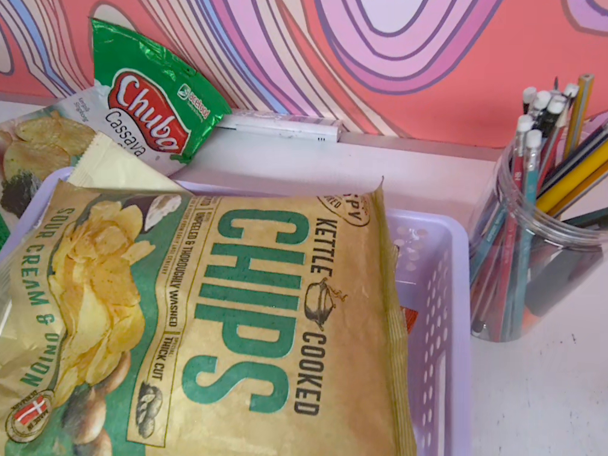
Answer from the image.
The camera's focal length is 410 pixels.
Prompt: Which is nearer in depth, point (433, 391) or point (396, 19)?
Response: point (433, 391)

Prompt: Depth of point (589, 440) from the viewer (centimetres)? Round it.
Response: 29

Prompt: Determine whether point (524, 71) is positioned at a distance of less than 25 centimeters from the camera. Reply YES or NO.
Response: NO.

